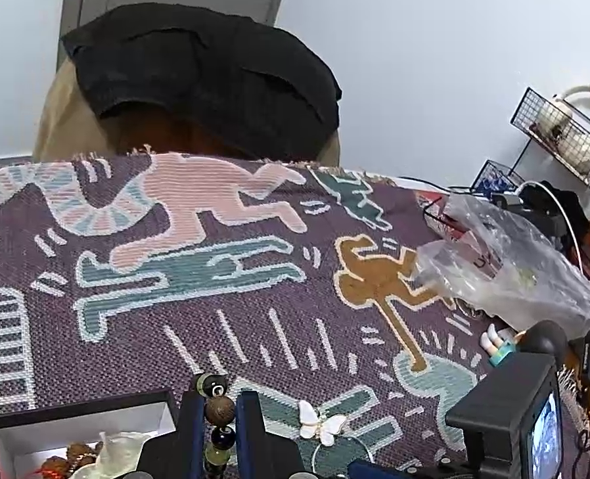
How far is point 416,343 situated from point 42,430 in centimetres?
34.6

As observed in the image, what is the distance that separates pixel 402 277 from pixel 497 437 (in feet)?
1.152

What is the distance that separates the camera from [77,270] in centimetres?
30.5

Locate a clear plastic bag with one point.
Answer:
[503,263]

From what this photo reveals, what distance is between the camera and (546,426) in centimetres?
14.7

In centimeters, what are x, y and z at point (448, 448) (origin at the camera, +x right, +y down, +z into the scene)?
(14.4, 17.5, 30.6)

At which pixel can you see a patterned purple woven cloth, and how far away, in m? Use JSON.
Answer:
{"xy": [148, 302], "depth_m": 0.308}

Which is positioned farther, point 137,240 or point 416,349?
point 416,349

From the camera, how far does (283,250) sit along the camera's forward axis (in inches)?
16.78

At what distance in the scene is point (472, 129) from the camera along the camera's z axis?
0.984 m

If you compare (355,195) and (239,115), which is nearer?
(355,195)

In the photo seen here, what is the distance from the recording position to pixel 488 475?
0.414 ft

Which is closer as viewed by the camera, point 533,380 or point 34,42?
point 533,380

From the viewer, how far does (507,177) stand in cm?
79.4

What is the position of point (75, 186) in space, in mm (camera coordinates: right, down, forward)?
(-221, -61, 371)

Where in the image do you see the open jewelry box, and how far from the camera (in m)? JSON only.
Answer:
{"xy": [83, 424], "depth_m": 0.179}

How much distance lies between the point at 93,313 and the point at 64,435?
11.8 cm

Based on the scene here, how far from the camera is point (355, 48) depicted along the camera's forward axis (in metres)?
1.283

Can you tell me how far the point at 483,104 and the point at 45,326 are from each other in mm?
1061

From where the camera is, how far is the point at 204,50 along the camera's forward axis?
59.3 centimetres
